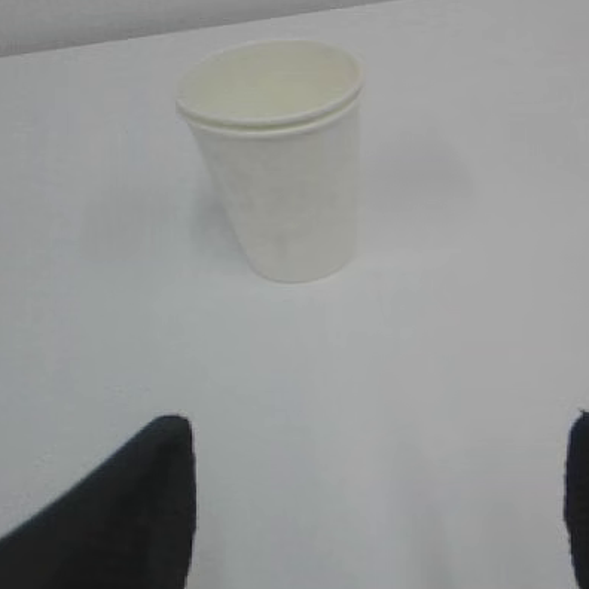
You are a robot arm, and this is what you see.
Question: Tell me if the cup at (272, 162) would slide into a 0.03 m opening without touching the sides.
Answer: nope

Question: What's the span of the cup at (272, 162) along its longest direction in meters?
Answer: 0.101 m

